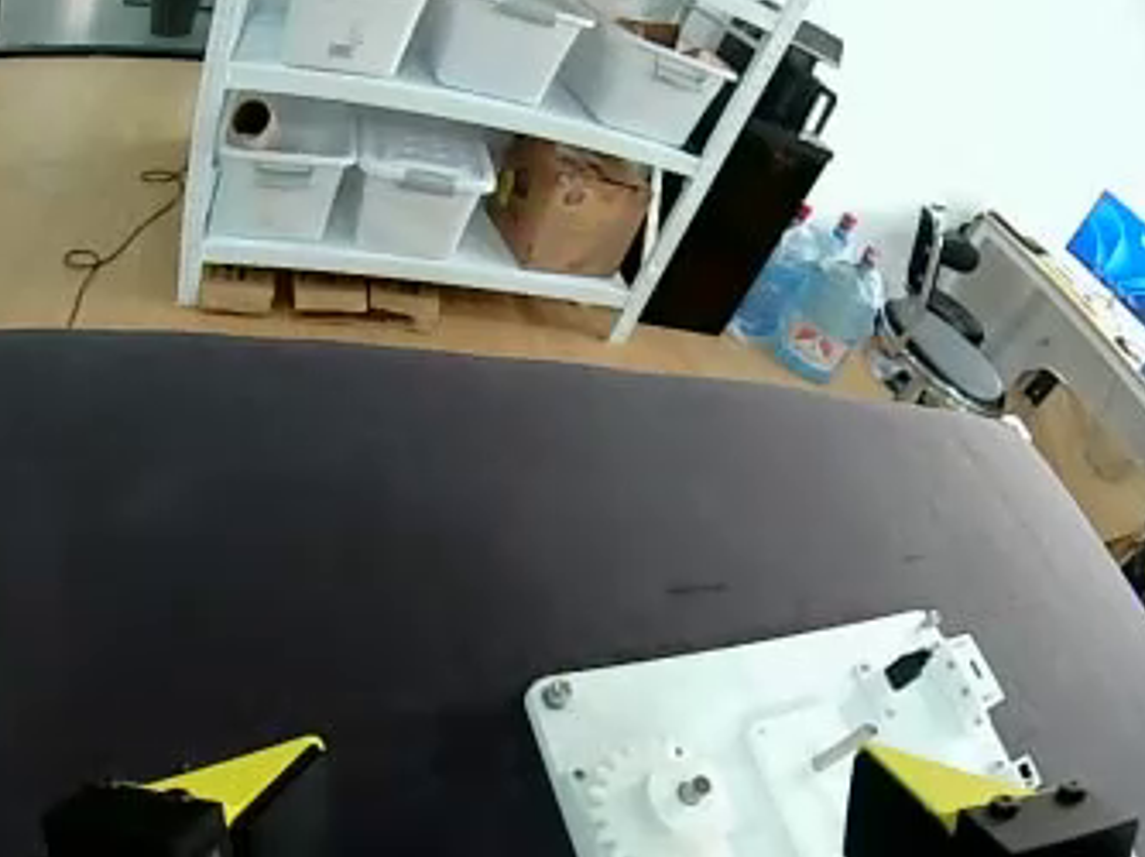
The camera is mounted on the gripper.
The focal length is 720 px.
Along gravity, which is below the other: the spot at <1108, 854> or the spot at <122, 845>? the spot at <122, 845>
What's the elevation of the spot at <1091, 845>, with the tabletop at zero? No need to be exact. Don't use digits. twenty-two centimetres
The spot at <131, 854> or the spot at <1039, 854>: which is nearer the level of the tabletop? the spot at <131, 854>
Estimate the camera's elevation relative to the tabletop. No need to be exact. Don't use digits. twenty-six centimetres
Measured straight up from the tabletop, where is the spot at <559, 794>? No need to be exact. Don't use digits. zero centimetres
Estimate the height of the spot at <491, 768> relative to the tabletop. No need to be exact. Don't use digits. zero centimetres
